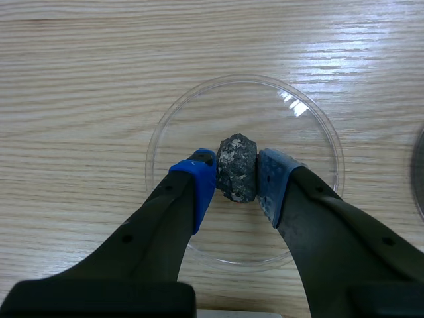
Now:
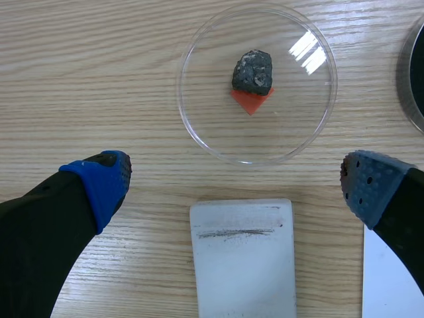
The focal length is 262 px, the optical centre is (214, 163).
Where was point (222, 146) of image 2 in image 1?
[200, 240]
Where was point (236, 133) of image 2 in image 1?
[218, 226]
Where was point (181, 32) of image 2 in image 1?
[156, 99]
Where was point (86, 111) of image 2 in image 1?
[32, 183]
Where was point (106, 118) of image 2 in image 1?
[56, 194]
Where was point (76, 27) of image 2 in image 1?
[30, 82]
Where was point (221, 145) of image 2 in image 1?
[198, 239]
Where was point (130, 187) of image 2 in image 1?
hidden
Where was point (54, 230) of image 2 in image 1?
on the gripper
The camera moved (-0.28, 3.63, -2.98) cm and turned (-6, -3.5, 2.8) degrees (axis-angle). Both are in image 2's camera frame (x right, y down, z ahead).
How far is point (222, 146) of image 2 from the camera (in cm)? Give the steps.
Same point in image 1: (200, 240)
Lens distortion: small
With the camera's turn undone = (200, 240) rotated by (6, 3.5, -2.8) degrees = (219, 211)
Disparity in y = 211 - 146 = 65 px
Pixels from centre = 211 - 163 = 48 px
Depth = (focal length × move down - pixels from centre × move ahead) / disparity = (262 × 3.63 - 48 × (-2.98)) / 65 = (951.06 - (-143.04)) / 65 = 1094.1 / 65 = 16.8 cm
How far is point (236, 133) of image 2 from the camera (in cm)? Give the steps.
Same point in image 1: (218, 226)
Lens distortion: small
With the camera's turn undone = (218, 226) rotated by (6, 3.5, -2.8) degrees = (236, 197)
Disparity in y = 197 - 133 = 64 px
Pixels from centre = 197 - 163 = 34 px
Depth = (focal length × move down - pixels from centre × move ahead) / disparity = (262 × 3.63 - 34 × (-2.98)) / 64 = (951.06 - (-101.32)) / 64 = 1052.38 / 64 = 16.4 cm
